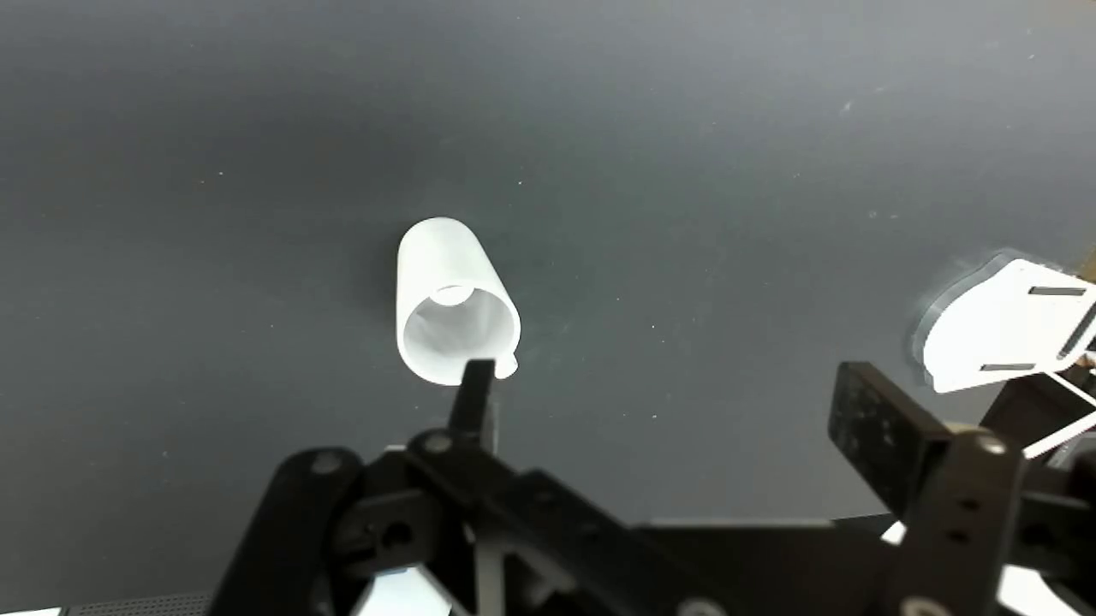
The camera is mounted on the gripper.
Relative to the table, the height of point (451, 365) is 11 cm.
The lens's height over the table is 49 cm.
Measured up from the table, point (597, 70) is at 0 cm.
